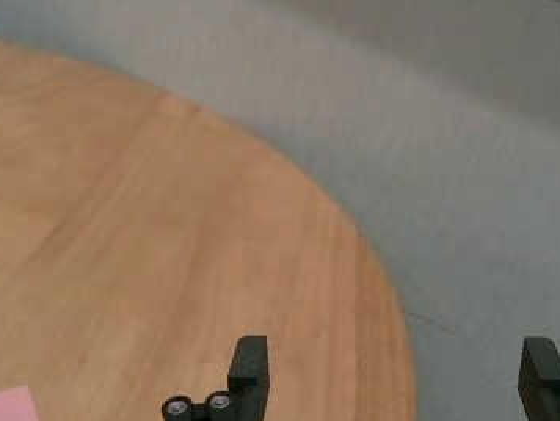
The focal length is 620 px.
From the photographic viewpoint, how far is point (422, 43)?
50.1 centimetres

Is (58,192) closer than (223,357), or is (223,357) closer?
(223,357)

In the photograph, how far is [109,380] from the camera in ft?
1.03

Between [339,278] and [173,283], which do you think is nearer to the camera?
[173,283]

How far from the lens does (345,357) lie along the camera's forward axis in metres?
0.37

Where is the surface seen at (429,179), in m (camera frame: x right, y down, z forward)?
(0.135, -0.028, 0.549)

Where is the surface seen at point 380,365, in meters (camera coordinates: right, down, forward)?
(0.060, 0.092, 0.369)

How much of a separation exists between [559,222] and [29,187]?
1.375ft

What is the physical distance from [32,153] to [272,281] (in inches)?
7.78

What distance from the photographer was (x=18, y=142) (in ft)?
1.53

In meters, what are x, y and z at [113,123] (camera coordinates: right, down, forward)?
(-0.136, -0.073, 0.530)

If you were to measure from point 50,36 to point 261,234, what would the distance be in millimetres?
339

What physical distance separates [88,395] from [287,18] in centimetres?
35.7

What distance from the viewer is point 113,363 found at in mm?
322

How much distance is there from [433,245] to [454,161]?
0.289ft

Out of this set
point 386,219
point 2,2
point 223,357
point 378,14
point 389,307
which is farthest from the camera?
point 2,2

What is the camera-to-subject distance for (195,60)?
0.59m

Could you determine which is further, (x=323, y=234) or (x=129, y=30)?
(x=129, y=30)

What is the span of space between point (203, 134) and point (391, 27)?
0.19 metres

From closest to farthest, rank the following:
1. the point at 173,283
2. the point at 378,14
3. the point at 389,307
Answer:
the point at 173,283 < the point at 389,307 < the point at 378,14

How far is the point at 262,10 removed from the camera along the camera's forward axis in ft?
1.78

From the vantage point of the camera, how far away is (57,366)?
313 millimetres

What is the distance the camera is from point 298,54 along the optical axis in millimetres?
546
